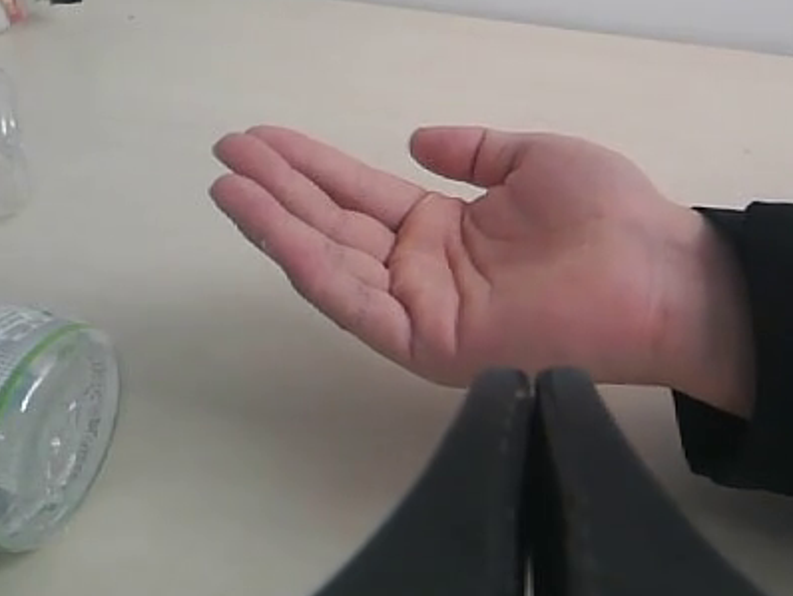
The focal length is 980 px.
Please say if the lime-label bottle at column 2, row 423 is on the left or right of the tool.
Left.
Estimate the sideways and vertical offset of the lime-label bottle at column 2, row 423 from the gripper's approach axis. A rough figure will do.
Left 14 centimetres; down 9 centimetres.
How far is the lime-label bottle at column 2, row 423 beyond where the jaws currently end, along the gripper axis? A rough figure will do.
13 centimetres.
